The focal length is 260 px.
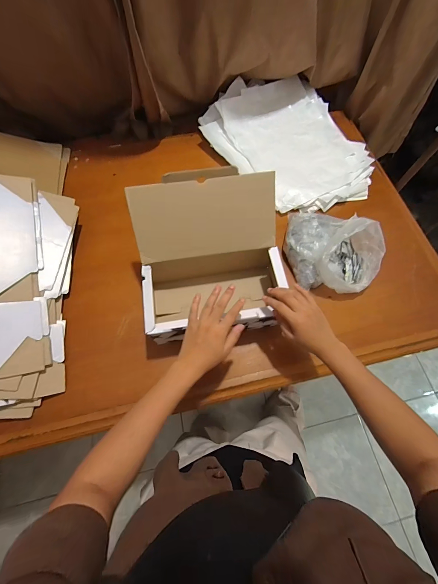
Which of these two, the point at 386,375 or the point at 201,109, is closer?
the point at 201,109

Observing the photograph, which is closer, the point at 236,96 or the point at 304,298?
the point at 304,298

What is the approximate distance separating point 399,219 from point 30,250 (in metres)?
0.877

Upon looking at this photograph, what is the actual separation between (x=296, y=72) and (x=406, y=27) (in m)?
0.257

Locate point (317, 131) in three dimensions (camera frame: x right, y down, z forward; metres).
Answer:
(0.295, -0.478, 0.763)

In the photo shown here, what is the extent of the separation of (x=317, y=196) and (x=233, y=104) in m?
0.370

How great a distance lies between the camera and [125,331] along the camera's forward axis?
573 millimetres

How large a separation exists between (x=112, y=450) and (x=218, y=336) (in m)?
0.206

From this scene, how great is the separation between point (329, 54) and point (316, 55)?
0.039m

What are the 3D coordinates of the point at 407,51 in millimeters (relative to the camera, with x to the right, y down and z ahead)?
(464, -593, 629)

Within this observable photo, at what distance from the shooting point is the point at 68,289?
0.585 metres

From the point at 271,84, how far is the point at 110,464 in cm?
100.6

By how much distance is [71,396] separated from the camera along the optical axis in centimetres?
52.0

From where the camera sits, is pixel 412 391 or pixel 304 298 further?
pixel 412 391

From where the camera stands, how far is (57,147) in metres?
0.738

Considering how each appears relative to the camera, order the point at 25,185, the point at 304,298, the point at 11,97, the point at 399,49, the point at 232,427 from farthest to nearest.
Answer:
the point at 232,427 > the point at 11,97 > the point at 399,49 > the point at 25,185 > the point at 304,298

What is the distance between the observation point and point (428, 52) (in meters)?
0.632

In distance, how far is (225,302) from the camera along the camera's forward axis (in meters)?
0.433

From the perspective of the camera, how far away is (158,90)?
0.740 metres

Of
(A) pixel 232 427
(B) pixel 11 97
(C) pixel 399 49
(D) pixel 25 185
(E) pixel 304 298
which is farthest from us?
(A) pixel 232 427

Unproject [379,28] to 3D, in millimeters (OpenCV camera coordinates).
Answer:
(391, -640, 622)

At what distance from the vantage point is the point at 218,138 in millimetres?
725

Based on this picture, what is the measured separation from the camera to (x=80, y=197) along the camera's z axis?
0.692 m
